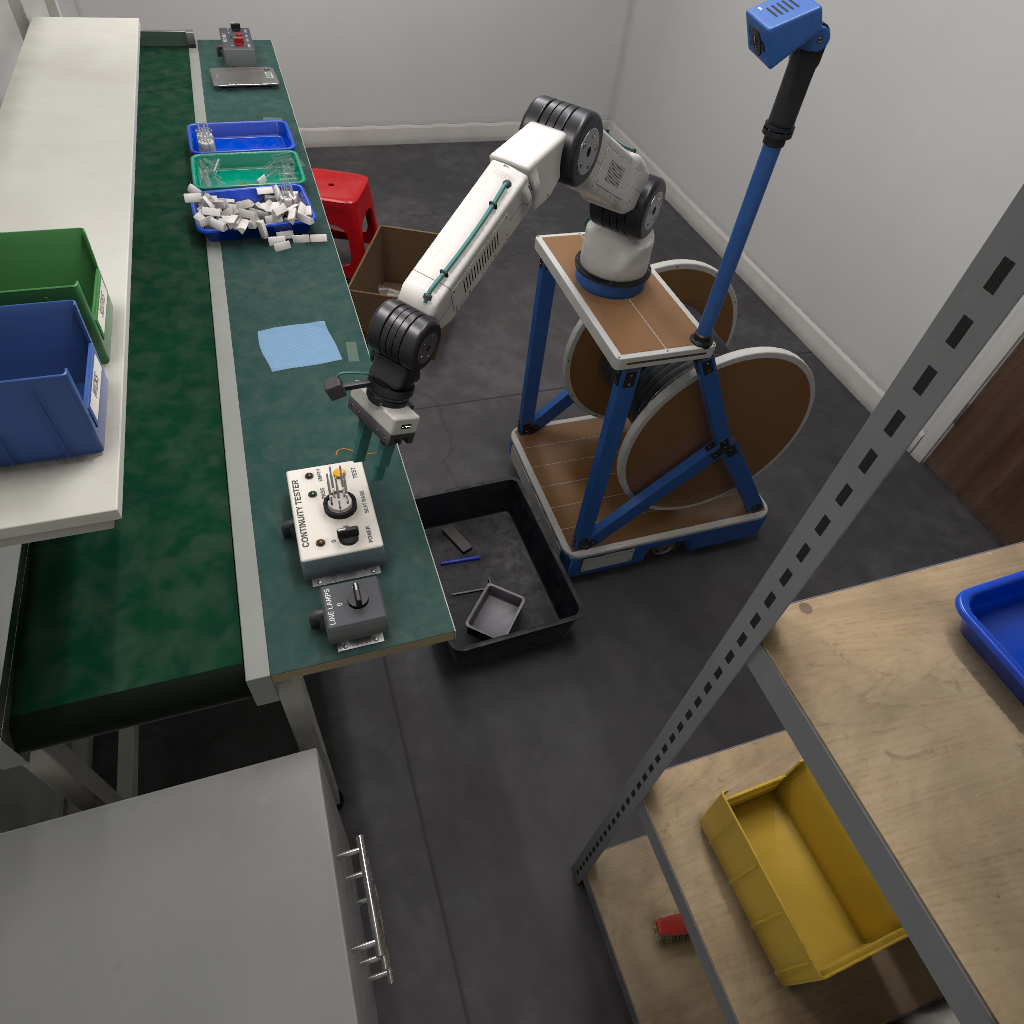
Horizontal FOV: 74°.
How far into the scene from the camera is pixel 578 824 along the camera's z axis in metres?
1.595

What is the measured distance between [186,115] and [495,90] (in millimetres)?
2286

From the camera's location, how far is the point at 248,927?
900mm

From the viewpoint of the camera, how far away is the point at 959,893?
543 millimetres

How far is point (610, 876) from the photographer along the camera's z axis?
1.438 metres

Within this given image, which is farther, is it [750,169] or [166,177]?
[750,169]

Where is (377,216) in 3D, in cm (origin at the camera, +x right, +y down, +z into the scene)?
(-67.5, -148.2, 337.6)

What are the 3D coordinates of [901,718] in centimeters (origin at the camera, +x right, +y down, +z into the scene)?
(37.0, 19.6, 63.9)

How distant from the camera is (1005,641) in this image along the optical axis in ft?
2.309

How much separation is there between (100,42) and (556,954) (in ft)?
8.043

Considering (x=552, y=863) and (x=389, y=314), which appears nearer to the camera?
(x=389, y=314)

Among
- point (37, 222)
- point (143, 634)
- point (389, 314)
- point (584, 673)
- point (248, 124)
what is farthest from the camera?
point (248, 124)

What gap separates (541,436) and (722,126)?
2.134 metres

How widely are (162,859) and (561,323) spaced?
247.4 cm

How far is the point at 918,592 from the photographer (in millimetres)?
739

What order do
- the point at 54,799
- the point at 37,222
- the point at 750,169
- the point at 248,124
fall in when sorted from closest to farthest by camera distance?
the point at 37,222, the point at 54,799, the point at 248,124, the point at 750,169

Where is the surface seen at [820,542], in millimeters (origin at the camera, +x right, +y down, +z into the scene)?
(259, 26, 566)

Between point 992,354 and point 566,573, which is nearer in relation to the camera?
point 566,573

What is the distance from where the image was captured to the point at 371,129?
3.842 meters

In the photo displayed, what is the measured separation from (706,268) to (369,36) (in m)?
2.754

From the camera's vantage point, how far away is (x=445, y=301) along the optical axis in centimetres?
93.8

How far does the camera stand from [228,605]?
1.049 m

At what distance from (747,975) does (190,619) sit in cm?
94.4
